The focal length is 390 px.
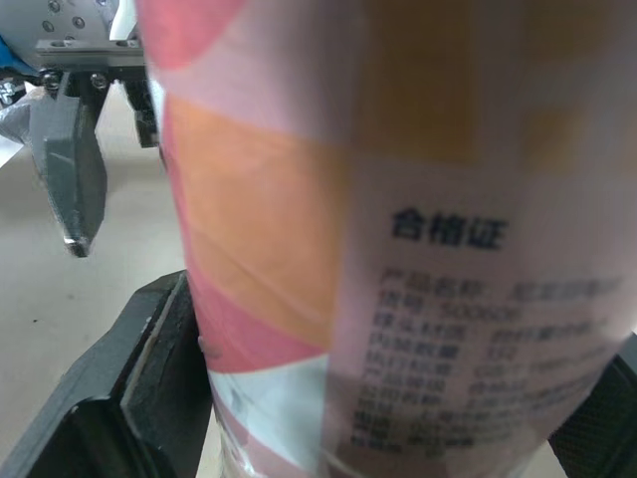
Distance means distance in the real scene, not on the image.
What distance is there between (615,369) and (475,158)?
0.153ft

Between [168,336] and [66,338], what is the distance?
0.308 ft

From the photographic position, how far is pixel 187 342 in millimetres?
67

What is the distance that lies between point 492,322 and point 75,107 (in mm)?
136

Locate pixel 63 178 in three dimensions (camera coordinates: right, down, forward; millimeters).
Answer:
(-76, -18, 113)

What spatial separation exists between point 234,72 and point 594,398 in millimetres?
73

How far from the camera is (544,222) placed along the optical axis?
0.142ft

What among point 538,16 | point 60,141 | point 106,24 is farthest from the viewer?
point 106,24

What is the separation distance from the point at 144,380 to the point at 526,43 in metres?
0.064

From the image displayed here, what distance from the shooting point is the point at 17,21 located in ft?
0.613

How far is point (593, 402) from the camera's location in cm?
6.4

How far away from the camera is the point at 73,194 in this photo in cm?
11.3

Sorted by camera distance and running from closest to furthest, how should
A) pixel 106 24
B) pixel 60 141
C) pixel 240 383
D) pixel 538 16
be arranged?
pixel 538 16 → pixel 240 383 → pixel 60 141 → pixel 106 24

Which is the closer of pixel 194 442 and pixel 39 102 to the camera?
pixel 194 442

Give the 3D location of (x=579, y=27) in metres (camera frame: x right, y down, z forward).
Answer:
(0.024, -0.020, 0.037)

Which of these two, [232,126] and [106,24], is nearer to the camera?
[232,126]

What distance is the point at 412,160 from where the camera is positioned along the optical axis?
0.042m

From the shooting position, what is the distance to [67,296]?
0.148 meters

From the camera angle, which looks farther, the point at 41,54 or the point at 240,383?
the point at 41,54

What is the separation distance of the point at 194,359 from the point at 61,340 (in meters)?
0.092

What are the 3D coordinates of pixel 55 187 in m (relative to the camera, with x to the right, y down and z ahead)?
(-0.077, -0.015, 0.111)

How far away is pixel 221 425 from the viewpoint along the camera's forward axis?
0.071 metres

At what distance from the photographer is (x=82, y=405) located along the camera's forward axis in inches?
2.13
